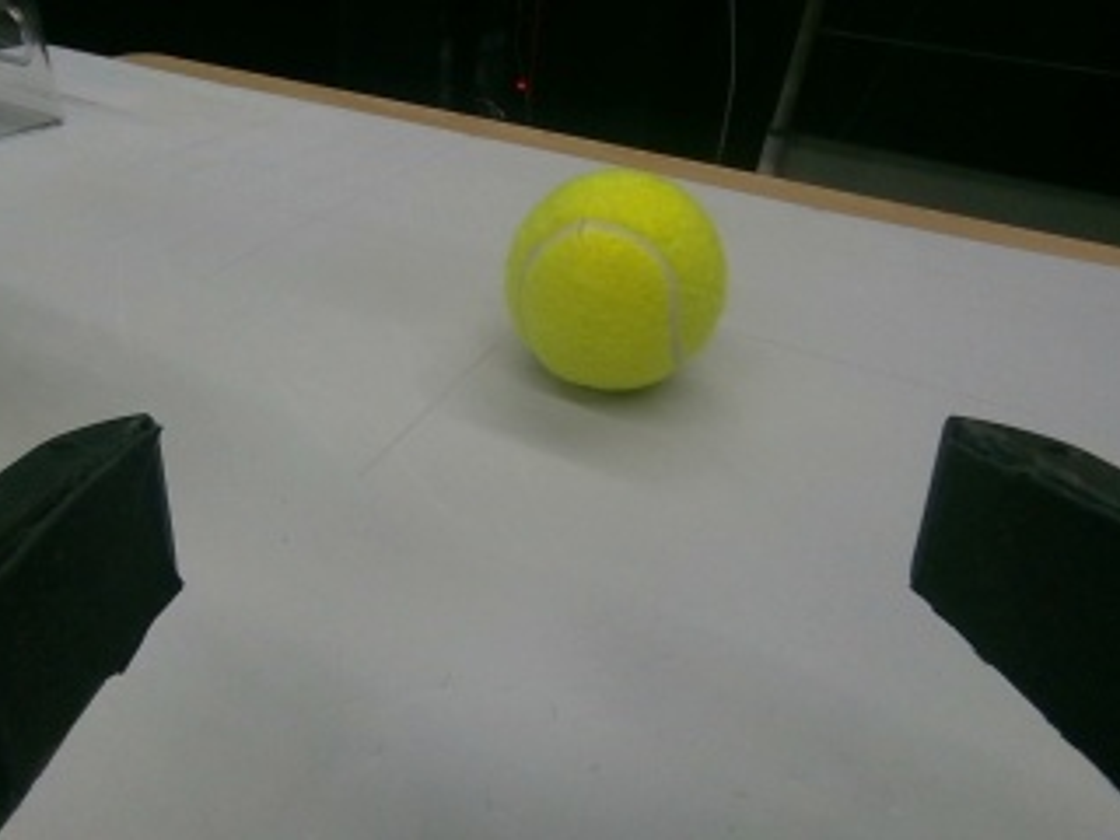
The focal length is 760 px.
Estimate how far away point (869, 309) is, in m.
0.301
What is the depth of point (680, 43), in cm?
150.3
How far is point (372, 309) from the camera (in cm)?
28.2
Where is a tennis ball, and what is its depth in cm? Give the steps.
Position in the image: (617, 267)
Endpoints: (617, 169), (617, 390)
Span in pixels = 390 − 169 = 221 px
Real span ≈ 6.3 cm
Depth = focal length × real span ÷ span in pixels = 760 × 6.3 ÷ 221 = 21.7 cm
